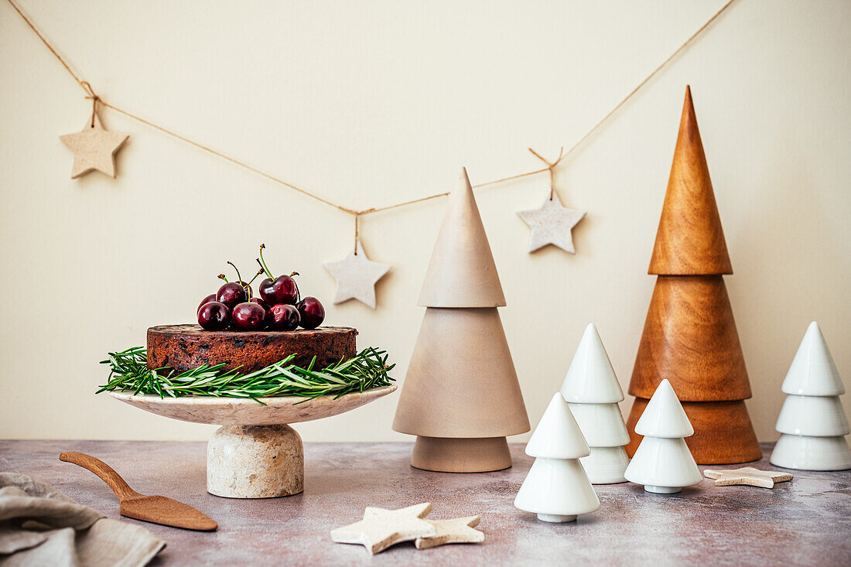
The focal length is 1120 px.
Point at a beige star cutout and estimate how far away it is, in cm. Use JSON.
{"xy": [386, 527], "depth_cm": 76.8}
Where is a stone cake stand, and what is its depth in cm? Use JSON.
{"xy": [253, 436], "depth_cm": 86.6}
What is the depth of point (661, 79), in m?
1.11
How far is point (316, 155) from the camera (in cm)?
111.1
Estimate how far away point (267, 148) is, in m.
1.11
